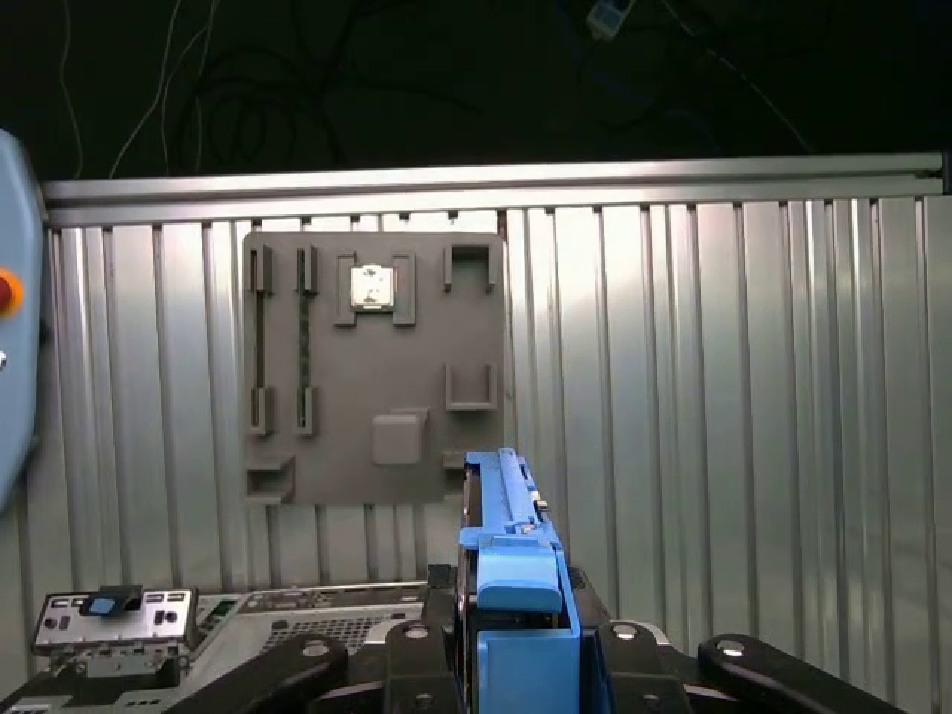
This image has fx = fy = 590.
breadth of the grey parts tray at <375, 333> (cm): 20
depth at the grey parts tray at <375, 333> (cm): 47
